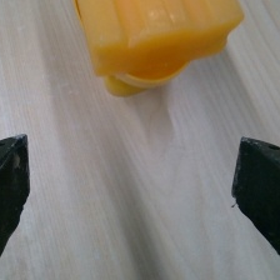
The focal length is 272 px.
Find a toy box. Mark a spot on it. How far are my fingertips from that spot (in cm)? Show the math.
Where the fingertips would meet: at (125, 150), depth ≈ 11.2 cm
Toy box: at (155, 28), depth ≈ 11.9 cm
Forward = object depth - fingertip depth = 11.9 - 11.2 = 0.7 cm
Right of the fingertips ≈ 1.4 cm
Down from the fingertips ≈ -5.3 cm
Straight-line distance = √(forward² + right² + down²) = √(0.7² + 1.4² + (-5.3)²) = 5.5 cm
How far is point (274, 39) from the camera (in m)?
0.21
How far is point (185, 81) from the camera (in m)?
0.20
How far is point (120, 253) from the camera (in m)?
0.17
